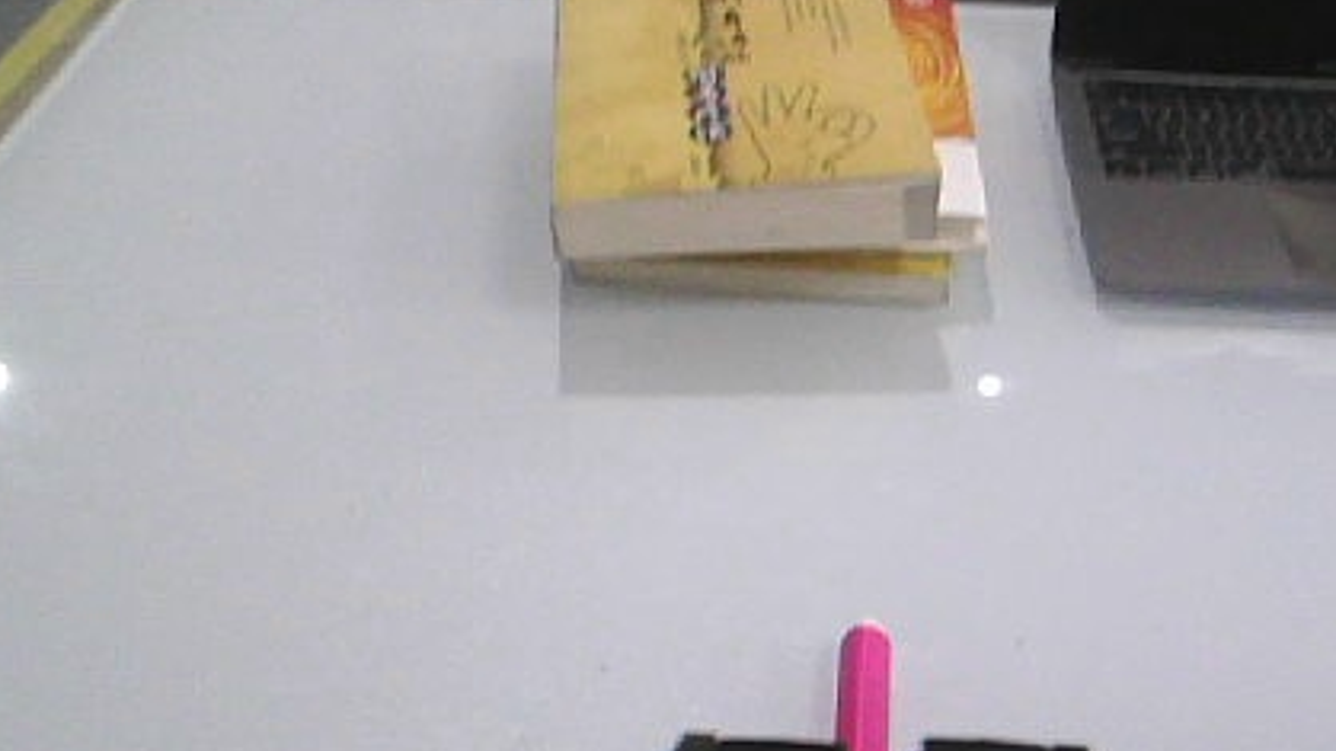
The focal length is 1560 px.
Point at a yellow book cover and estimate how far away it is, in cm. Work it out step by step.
Pixel: (736, 97)
Endpoints: (559, 112), (919, 95)
Apparent span = sqrt((919 - 559)**2 + (112 - 95)**2) = 360 px
True span ~ 14.3 cm
Distance = focal length * true span / apparent span = 1560 * 14.3 / 360 = 62.0 cm
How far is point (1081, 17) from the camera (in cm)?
77.7
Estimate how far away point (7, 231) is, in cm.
63.8
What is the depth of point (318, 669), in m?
0.47
